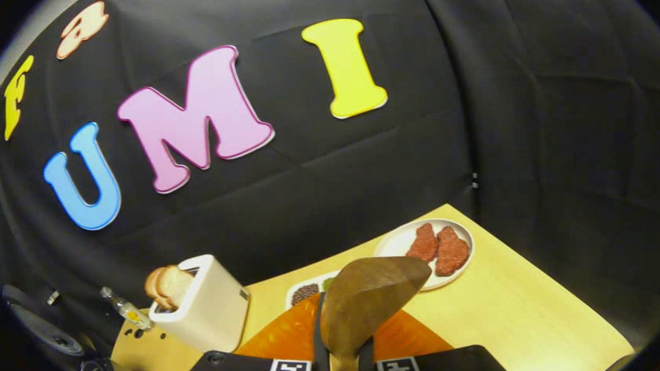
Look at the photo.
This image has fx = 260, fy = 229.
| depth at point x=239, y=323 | 17 inches. |
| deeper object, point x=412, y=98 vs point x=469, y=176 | Point x=469, y=176. |
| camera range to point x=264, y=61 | 21 inches. |
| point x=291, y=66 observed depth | 22 inches. |
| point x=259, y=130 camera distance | 23 inches. |
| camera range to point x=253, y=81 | 22 inches. |
